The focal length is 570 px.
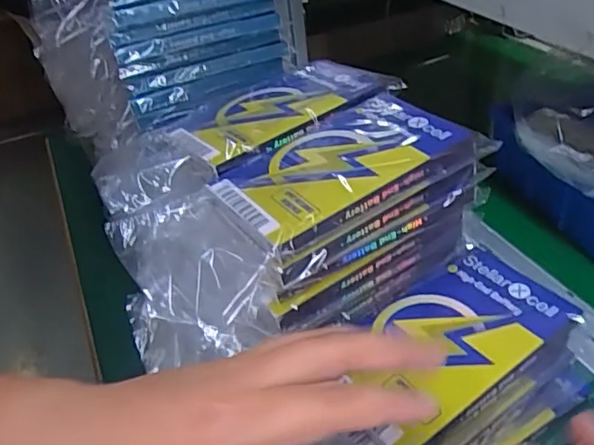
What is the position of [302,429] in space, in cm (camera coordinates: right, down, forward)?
(0.2, 7.3, 20.2)

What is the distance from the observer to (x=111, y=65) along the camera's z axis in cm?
42.7

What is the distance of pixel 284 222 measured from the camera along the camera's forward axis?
0.920 ft

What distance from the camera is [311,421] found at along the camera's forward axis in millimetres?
203

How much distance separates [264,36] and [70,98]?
0.525ft

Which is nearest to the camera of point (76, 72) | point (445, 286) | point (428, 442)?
point (428, 442)

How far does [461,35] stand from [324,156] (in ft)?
2.002

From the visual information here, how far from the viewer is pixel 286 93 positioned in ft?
1.267

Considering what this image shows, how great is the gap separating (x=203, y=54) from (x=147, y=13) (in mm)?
55

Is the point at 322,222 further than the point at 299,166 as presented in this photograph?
No

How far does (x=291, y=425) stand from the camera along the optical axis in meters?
0.201

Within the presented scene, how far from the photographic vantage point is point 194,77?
0.457 meters

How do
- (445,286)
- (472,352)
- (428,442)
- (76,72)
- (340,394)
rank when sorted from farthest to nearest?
(76,72)
(445,286)
(472,352)
(428,442)
(340,394)

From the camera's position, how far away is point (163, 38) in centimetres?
42.7

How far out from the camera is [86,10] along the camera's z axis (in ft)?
1.321

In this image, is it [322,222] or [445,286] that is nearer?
[322,222]

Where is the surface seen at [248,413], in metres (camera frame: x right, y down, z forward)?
(-0.017, 0.068, 0.202)

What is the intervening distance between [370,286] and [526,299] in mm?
87

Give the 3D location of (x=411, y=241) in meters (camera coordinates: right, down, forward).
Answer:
(0.064, 0.011, 0.321)

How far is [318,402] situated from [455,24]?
30.06 inches

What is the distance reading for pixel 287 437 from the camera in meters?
0.202

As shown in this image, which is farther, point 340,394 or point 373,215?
point 373,215

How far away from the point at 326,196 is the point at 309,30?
64.0 cm
